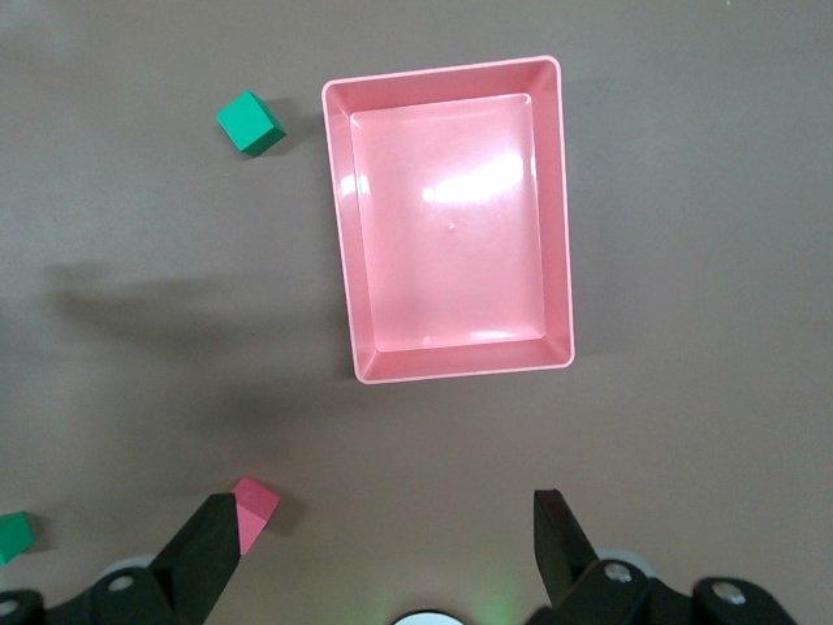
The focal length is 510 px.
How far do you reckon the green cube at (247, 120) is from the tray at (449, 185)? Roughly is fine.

Around 24 centimeters.

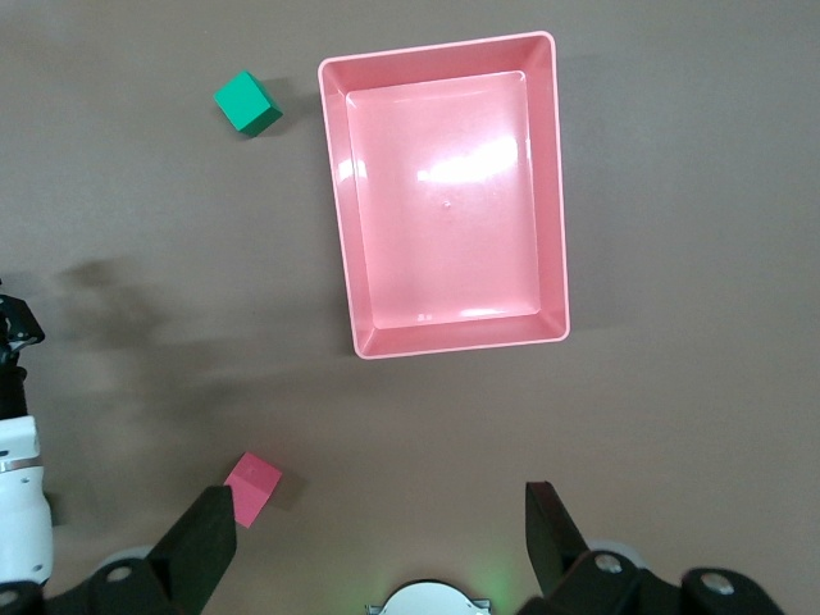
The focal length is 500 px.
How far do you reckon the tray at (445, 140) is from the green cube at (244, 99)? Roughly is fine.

Around 24 centimeters.

